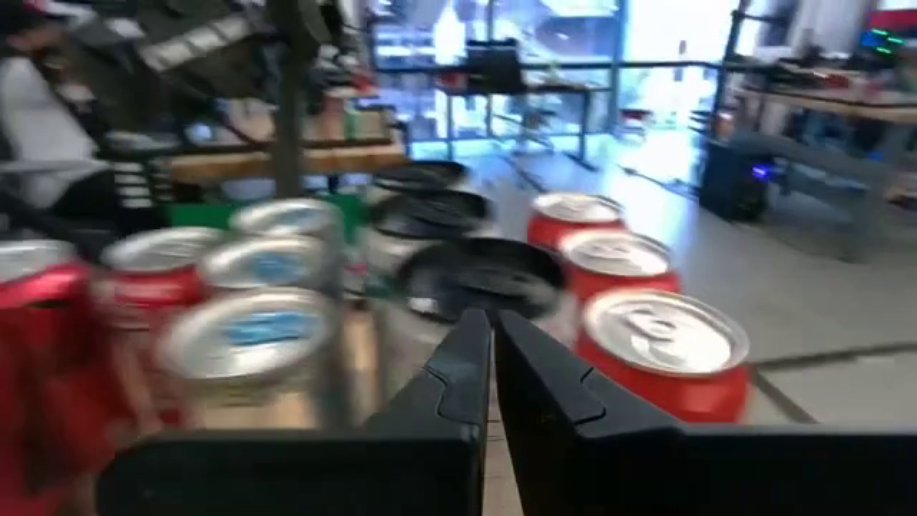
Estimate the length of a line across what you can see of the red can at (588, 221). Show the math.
Real size ≈ 5.6 cm
Endpoints: (529, 221), (623, 221)
Apparent size = 623 − 529 = 94 px
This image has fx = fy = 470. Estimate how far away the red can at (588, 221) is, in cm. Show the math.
Distance = focal length × real size / apparent size = 470 × 5.6 / 94 = 28.0 cm
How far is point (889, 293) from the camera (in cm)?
226.3
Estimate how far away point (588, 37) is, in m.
4.070
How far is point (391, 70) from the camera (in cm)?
374.4
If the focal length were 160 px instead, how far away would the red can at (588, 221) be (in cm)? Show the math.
Distance = focal length × real size / apparent size = 160 × 5.6 / 94 = 9.5 cm
